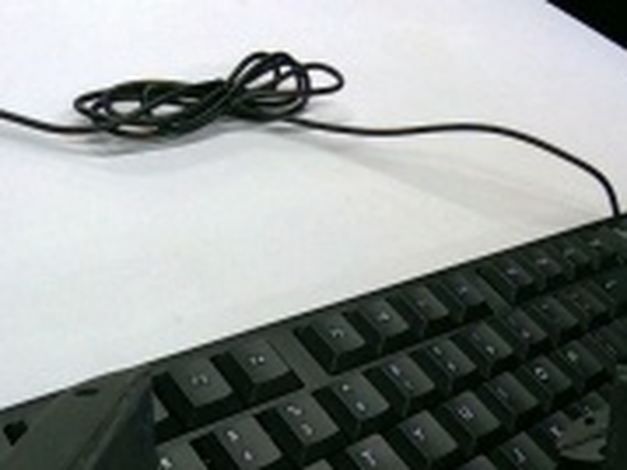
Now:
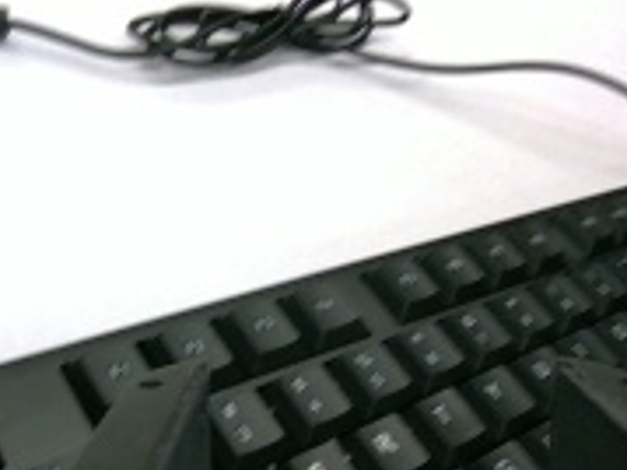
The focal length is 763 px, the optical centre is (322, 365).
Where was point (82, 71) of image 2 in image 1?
[30, 148]
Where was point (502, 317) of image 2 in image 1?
[426, 365]
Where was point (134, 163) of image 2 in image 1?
[80, 232]
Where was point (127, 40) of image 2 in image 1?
[74, 116]
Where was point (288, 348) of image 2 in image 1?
[224, 401]
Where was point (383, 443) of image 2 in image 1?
out of view
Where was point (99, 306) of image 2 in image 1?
[45, 369]
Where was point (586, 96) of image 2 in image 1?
[514, 152]
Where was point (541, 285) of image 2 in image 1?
[464, 333]
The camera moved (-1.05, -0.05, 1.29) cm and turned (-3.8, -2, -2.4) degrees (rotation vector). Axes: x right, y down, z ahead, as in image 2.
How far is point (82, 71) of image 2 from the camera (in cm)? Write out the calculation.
Match in image 1: (30, 148)
Lens distortion: small
Without the rotation = (30, 148) rotated by (3.8, 2, 2.4) degrees = (65, 84)
Disparity in x = 65 - 82 = -17 px
Pixels from centre = 65 - 322 = -257 px
Depth = (focal length * move right - pixels from centre * move ahead) / disparity = (763 * (-1.05) - (-257) * 1.29) / (-17) = (-801.15 - (-331.53)) / (-17) = -469.62 / (-17) = 27.6 cm
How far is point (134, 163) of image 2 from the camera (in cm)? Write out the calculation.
Match in image 1: (80, 232)
Lens distortion: small
Without the rotation = (80, 232) rotated by (3.8, 2, 2.4) degrees = (113, 171)
Disparity in x = 113 - 134 = -21 px
Pixels from centre = 113 - 322 = -209 px
Depth = (focal length * move right - pixels from centre * move ahead) / disparity = (763 * (-1.05) - (-209) * 1.29) / (-21) = (-801.15 - (-269.61)) / (-21) = -531.54 / (-21) = 25.3 cm
